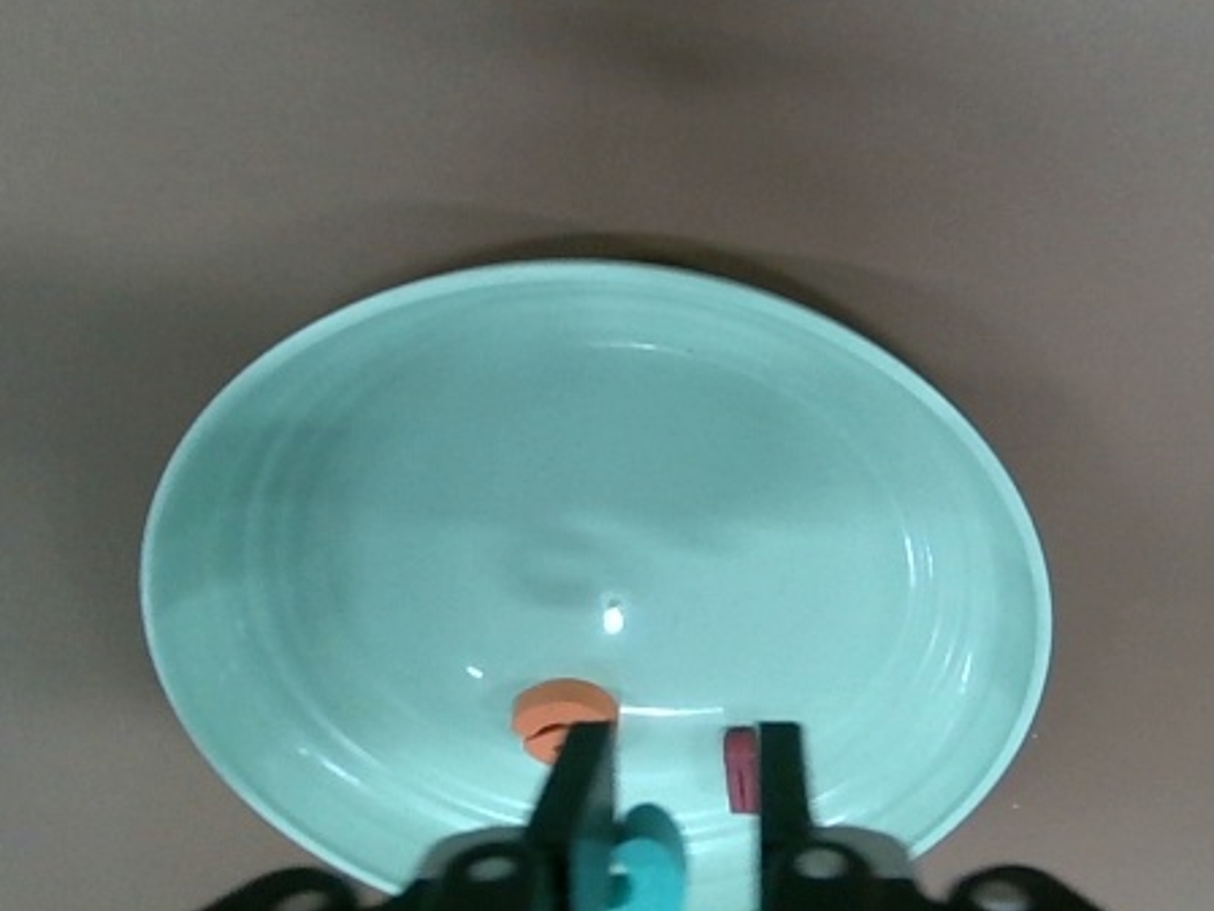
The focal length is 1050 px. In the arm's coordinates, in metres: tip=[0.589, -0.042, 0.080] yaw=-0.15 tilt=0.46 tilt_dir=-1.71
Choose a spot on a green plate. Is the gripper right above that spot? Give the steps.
Green plate: pixel (686, 486)
Spot straight below the gripper: (696, 486)
Offset right in the picture ≈ -0.002 m
Offset up in the picture ≈ 0.000 m
Picture right, in the arm's axes = (cos(yaw), sin(yaw)) = (cos(-0.15), sin(-0.15)) = (0.989, -0.149)
Picture up, in the arm's axes = (-sin(yaw), cos(yaw)) = (0.149, 0.989)
Move = offset right * picture right + offset up * picture up = -0.002 * (0.989, -0.149) + 0.000 * (0.149, 0.989) = (-0.002, 0.000) m
Target = tip + move = (0.589, -0.042) + (-0.002, 0.000) = (0.587, -0.042) m
Length of the move = sqrt((-0.002)^2 + 0.000^2) = 0.002 m
Lined up (within 0.02 m)? 0.002 < 0.02, so yes
